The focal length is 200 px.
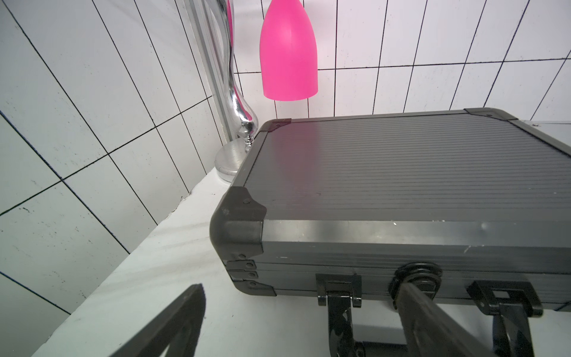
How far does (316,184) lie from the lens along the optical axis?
0.173 metres

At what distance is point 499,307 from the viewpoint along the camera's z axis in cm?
13.6

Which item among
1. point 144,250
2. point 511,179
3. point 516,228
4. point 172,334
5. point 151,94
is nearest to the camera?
point 172,334

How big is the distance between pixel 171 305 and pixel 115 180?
0.282 meters

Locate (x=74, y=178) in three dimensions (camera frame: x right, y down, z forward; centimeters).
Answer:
(-25.4, 0.0, 23.3)

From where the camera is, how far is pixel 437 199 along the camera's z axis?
147 mm

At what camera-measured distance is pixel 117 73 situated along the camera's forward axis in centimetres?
26.8

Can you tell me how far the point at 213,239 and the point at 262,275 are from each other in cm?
5.0

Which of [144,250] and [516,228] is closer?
[516,228]

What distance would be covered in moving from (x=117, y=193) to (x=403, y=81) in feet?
1.615

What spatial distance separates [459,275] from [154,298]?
0.894 feet

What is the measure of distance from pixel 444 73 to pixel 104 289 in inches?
22.03

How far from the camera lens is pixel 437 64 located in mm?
341

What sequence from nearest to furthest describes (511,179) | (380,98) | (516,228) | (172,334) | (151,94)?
(172,334)
(516,228)
(511,179)
(151,94)
(380,98)

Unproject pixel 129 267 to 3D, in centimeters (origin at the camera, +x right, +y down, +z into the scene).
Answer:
(-19.2, 9.8, 23.6)

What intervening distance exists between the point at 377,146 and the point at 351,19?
254 mm

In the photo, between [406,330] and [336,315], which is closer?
[406,330]

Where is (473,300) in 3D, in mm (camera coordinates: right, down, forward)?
(135, 84, 148)

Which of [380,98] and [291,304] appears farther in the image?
[380,98]

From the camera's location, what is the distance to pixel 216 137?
464mm

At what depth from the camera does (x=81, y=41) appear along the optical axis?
0.232 metres

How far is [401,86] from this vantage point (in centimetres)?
37.2

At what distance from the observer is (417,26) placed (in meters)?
0.321
